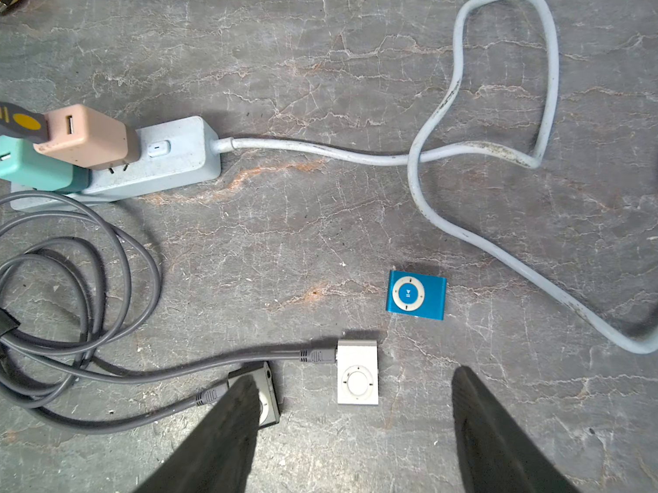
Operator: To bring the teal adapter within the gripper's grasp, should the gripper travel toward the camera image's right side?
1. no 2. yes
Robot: 1
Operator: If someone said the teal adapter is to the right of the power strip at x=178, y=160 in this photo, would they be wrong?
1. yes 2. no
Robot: 1
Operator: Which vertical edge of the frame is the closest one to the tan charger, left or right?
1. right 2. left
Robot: 2
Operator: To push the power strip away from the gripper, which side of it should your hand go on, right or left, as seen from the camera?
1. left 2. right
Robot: 2
